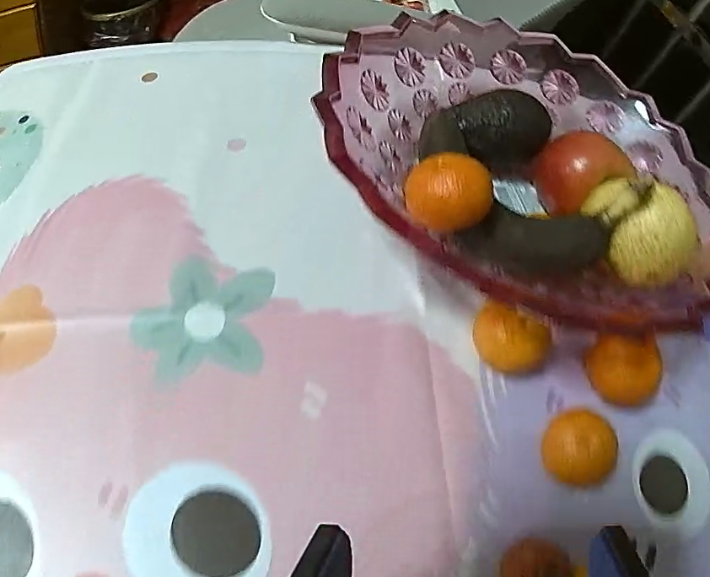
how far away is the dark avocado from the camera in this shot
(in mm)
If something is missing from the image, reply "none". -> 308 millimetres.
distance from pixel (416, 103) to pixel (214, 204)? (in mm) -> 147 millimetres.
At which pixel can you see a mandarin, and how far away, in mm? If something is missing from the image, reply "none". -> (448, 191), 253 millimetres
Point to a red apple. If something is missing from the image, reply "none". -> (585, 169)
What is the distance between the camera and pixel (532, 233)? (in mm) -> 262 millimetres.
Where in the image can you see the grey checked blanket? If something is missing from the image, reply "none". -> none
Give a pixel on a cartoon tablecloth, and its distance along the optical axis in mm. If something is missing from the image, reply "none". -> (214, 384), 240 millimetres
